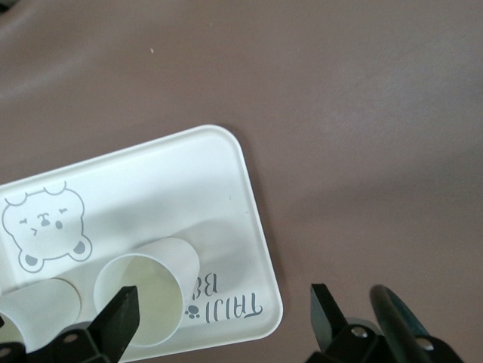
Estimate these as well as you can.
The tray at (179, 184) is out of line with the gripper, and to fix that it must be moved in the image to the right.
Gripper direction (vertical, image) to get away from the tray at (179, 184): down.
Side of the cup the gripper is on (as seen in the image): right
